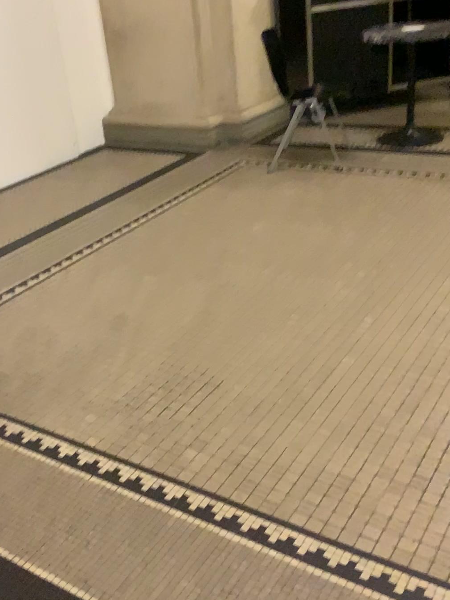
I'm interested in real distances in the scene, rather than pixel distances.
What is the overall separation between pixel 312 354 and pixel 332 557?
953mm

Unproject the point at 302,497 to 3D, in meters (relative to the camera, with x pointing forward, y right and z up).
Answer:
(1.92, 0.21, -0.53)

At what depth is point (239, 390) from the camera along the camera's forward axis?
7.88ft

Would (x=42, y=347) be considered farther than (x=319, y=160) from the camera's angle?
No

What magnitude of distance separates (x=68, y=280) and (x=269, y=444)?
159 cm

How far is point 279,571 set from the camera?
171 cm

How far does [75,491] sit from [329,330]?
3.82ft

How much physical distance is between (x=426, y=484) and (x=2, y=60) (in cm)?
399

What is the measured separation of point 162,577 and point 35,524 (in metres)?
0.42

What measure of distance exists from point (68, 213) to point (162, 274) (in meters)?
1.19

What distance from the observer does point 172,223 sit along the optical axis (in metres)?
3.93

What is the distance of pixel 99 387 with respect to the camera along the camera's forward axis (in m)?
2.49

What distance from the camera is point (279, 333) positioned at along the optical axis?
2.73 meters

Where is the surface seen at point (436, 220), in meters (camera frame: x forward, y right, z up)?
(3.64, 1.07, 0.40)

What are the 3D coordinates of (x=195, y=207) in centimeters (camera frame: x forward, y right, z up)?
(416, -17, 55)

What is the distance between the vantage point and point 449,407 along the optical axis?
222 cm

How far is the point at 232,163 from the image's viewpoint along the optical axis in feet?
16.1

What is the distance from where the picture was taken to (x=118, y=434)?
7.35 feet

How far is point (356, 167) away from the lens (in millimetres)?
4576
